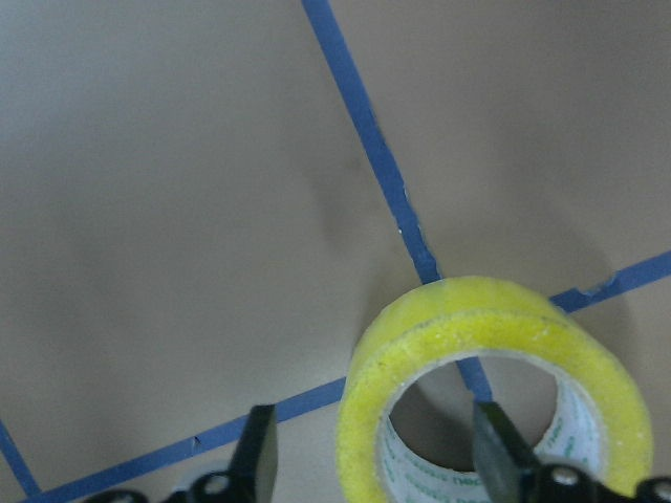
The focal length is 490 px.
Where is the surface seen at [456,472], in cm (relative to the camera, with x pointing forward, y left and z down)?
(23.1, -5.6, 10.5)

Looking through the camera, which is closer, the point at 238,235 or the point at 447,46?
the point at 447,46

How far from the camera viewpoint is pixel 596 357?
164mm

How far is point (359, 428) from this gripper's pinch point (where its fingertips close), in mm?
19

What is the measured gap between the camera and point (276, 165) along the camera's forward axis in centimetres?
21.5

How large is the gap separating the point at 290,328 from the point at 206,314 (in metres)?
0.04

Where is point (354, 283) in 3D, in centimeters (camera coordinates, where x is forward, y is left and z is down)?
(22.1, -0.8, 1.4)

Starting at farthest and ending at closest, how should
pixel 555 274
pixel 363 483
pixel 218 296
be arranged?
pixel 218 296 > pixel 555 274 > pixel 363 483

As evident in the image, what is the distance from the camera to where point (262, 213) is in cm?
22.0

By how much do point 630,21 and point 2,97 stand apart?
272 millimetres

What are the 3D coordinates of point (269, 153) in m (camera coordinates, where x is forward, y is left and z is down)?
(0.215, 0.030, -0.043)

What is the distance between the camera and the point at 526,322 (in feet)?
0.53

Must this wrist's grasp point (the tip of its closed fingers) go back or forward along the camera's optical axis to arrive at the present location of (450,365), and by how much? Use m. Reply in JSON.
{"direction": "forward", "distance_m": 0.063}

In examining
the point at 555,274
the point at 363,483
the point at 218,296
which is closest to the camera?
the point at 363,483

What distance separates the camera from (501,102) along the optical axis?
0.654ft

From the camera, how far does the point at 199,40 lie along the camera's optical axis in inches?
8.23

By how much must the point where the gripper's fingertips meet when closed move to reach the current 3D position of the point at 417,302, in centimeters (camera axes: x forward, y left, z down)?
(3.6, -2.0, -3.7)

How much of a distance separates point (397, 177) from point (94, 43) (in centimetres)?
14.6

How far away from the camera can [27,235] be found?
23.6 centimetres

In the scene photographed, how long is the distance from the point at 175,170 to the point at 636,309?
21.2cm

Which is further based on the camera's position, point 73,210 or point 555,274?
point 73,210

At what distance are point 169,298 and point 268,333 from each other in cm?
5.1

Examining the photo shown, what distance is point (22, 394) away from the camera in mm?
253

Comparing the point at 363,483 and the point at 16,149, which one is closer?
the point at 363,483

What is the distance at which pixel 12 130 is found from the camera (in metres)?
0.23

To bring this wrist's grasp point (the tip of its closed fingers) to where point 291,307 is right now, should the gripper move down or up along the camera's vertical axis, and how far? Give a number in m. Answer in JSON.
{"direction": "up", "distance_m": 0.032}

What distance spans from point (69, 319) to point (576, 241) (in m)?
0.24
